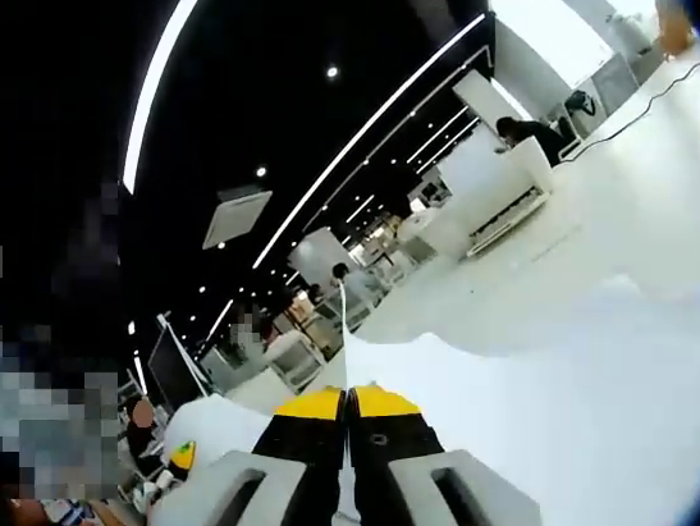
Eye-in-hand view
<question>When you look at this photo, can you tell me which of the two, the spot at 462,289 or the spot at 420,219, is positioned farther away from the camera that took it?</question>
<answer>That's the spot at 420,219.</answer>
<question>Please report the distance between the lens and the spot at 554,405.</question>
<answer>About 13 cm from the camera.</answer>
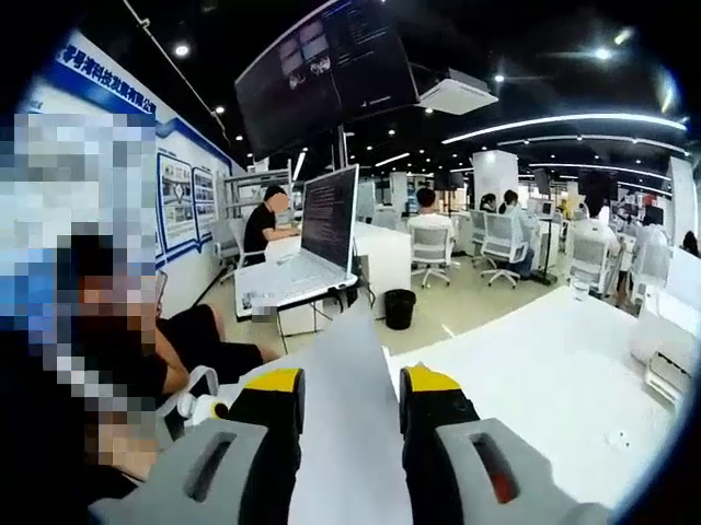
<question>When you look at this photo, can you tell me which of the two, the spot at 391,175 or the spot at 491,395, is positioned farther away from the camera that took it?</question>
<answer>That's the spot at 391,175.</answer>
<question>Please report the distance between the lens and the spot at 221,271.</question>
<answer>About 378 cm from the camera.</answer>
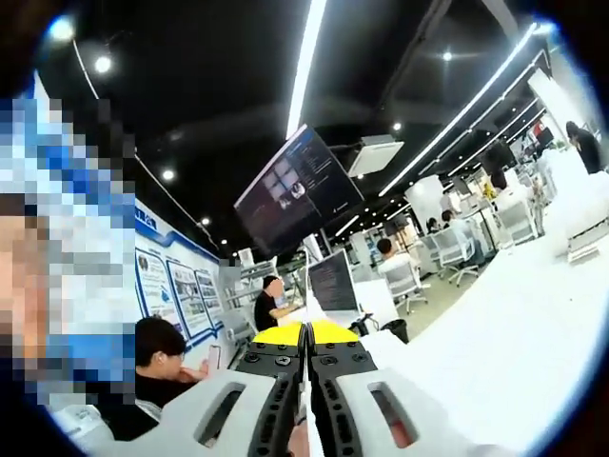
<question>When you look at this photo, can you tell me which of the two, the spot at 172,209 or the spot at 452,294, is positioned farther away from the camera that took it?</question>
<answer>That's the spot at 172,209.</answer>
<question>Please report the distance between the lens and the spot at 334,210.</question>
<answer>About 78 cm from the camera.</answer>
